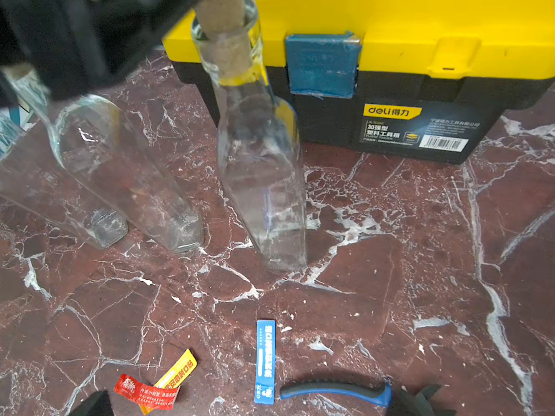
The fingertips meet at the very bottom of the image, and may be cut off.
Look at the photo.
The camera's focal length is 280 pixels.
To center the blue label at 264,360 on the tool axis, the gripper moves 18 millimeters to the right and 158 millimeters down.
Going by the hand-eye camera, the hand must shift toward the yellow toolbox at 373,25 up.
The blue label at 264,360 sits 228 millimeters from the gripper's fingertips.
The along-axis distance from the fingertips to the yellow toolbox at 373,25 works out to 220 millimeters.
